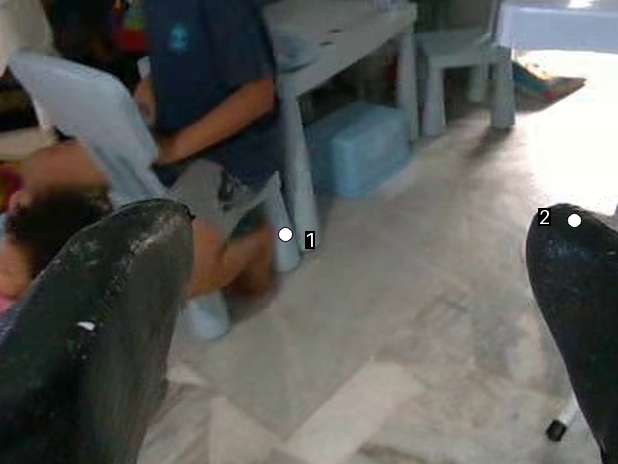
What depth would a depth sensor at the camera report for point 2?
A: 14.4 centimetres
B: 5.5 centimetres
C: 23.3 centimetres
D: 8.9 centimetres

D

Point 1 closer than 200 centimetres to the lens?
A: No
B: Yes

B

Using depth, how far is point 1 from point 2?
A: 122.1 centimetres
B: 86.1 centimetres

A

